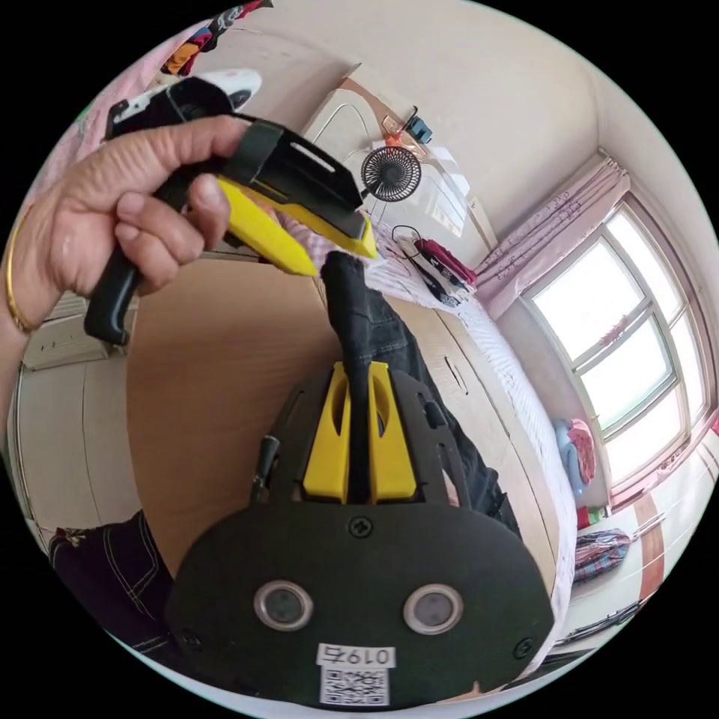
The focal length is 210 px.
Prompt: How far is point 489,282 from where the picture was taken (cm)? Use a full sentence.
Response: The depth of point 489,282 is 438.3 centimeters.

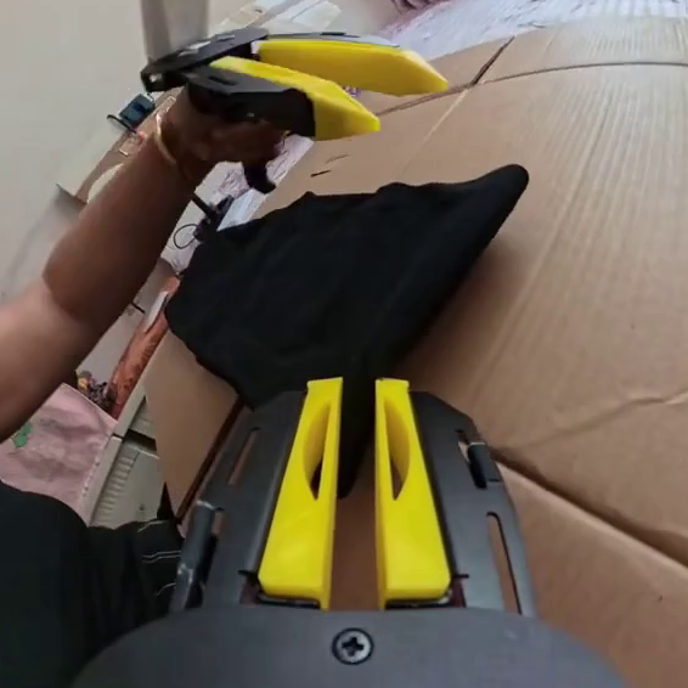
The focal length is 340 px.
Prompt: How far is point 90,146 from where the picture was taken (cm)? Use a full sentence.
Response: The depth of point 90,146 is 236.9 centimeters.

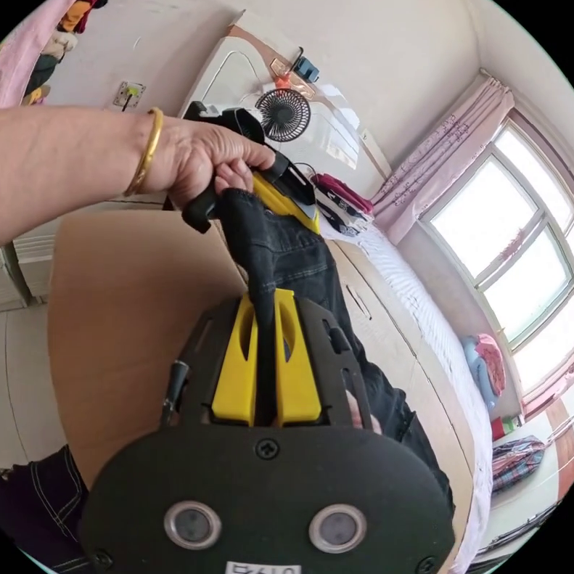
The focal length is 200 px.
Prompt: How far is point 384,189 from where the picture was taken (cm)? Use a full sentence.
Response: The depth of point 384,189 is 469.9 centimeters.

